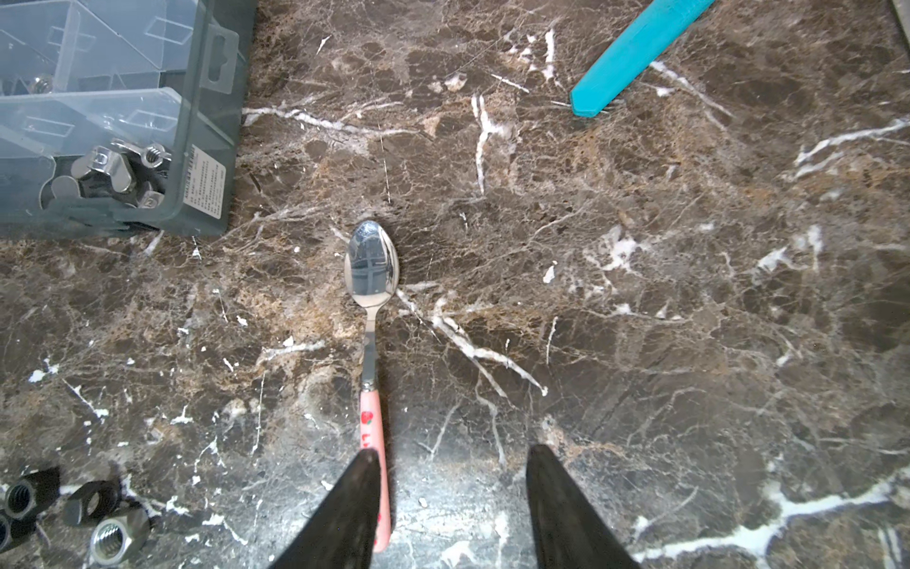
Q: Does the spoon at column 371, row 259 fall outside a 0.2 m radius around the gripper's fingertips? Format: JSON
A: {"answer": false}
Q: which way does the spoon at column 371, row 259 need to move to get to the large silver hex nut at column 121, row 532? left or right? Format: JSON
A: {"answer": "left"}
Q: i'm wondering: would 0.1 m forward leave the fingertips short of the large silver hex nut at column 121, row 532? Format: JSON
A: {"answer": false}
Q: From the large silver hex nut at column 121, row 532, is the spoon at column 371, row 259 down or up in the frame? Format: JSON
A: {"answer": "up"}
